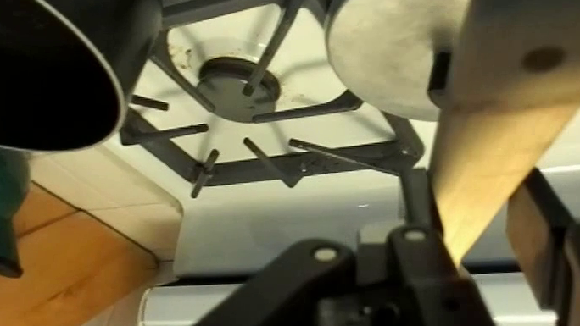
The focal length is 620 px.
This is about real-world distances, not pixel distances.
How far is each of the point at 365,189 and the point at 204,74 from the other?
0.202m

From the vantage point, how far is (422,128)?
1.746 ft

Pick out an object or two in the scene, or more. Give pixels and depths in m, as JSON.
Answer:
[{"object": "handle", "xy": [495, 162], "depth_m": 0.138}]

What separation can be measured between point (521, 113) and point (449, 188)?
1.40 inches

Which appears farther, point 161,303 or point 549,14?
point 161,303

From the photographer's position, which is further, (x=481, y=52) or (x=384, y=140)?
(x=384, y=140)

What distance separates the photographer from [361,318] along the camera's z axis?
12.0 cm

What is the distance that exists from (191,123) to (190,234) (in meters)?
0.187

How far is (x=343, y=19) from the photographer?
0.391 metres

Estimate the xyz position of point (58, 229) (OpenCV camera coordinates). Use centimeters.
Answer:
(-26.5, 7.7, 76.4)

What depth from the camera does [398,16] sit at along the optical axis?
380 millimetres

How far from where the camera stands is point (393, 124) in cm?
52.7

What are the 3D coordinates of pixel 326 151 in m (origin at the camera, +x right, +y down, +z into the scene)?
(0.033, -0.011, 0.555)

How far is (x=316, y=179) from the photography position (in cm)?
62.7

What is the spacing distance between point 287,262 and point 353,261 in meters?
0.013

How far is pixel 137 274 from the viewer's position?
0.859m

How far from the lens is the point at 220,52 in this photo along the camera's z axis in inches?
19.96

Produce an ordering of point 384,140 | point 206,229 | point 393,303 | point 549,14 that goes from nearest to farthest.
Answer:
point 549,14 → point 393,303 → point 384,140 → point 206,229
